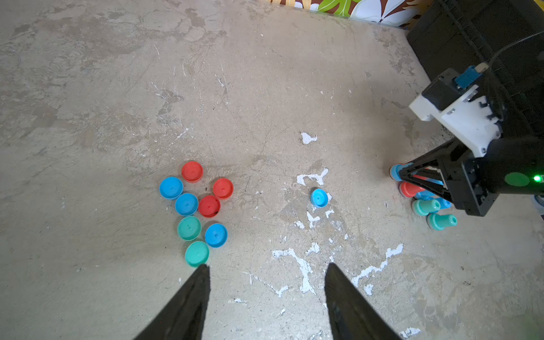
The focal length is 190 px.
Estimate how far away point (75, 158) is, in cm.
22.2
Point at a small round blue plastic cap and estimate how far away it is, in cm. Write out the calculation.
Position in the image: (216, 233)
Edge pixels: (206, 230), (226, 240)
Apparent size = sqrt((226 - 206)**2 + (240 - 230)**2) = 22 px
Real size ~ 2.6 cm
Distance from the camera = focal length * real size / apparent size = 190 * 2.6 / 22 = 22.5 cm
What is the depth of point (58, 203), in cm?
20.3
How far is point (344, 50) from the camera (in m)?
0.449
